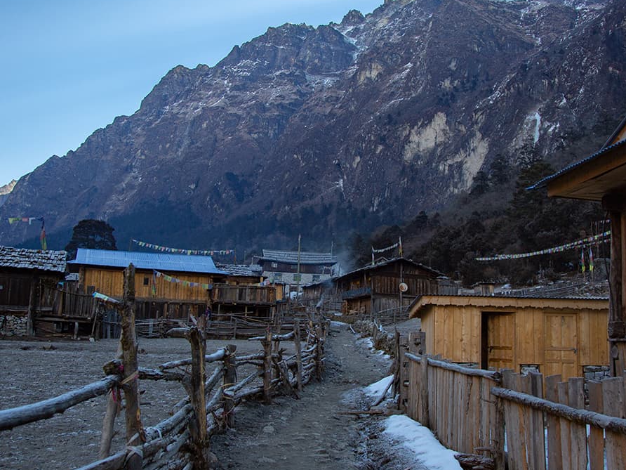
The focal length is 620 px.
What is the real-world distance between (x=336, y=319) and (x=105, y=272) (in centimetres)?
1880

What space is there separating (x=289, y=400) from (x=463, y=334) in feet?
17.2

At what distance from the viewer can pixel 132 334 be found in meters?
5.70

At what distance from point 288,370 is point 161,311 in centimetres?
2803

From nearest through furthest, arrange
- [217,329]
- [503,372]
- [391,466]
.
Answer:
[503,372] < [391,466] < [217,329]

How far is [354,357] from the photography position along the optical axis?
2693cm

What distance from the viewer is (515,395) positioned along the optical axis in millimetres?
6127

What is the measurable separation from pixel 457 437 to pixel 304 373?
33.7ft

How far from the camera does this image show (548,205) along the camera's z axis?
1831 inches

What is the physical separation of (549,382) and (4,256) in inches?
1203

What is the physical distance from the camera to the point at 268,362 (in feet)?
44.6

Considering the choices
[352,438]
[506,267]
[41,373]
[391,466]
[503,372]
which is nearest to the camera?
[503,372]

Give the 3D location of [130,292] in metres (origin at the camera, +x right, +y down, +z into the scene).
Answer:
(-1.74, 0.55, 6.04)

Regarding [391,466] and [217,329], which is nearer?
[391,466]

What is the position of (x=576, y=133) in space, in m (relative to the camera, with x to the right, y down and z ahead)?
(32.07, -12.27, 73.53)

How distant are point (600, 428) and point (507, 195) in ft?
236

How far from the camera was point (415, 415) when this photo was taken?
10.8m

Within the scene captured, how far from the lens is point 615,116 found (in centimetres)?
7107

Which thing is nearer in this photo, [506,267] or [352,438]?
[352,438]

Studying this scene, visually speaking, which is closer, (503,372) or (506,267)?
(503,372)

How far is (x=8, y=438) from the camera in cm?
854

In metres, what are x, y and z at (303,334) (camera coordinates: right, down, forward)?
(-0.37, 4.28, 26.67)

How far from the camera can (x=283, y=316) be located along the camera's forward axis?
41.7 m
